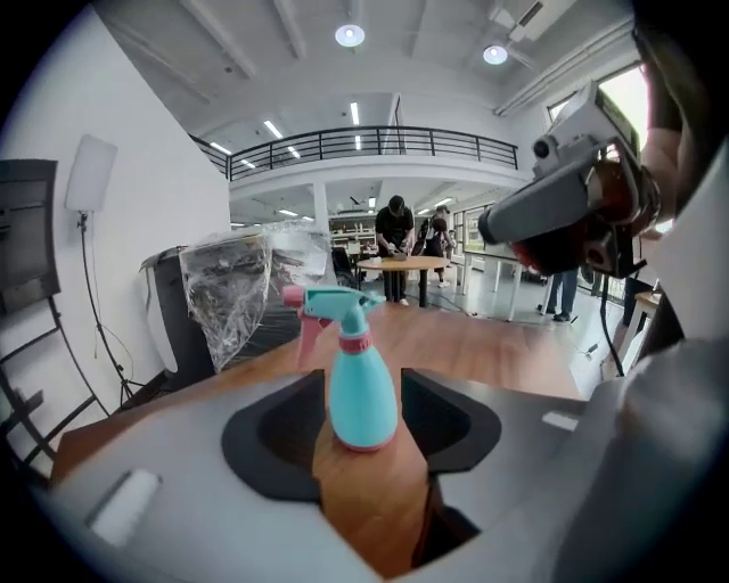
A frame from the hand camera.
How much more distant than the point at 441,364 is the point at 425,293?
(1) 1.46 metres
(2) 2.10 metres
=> 1
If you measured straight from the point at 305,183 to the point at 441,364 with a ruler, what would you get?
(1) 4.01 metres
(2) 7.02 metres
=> 1
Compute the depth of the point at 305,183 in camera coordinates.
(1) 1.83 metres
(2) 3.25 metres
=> 2
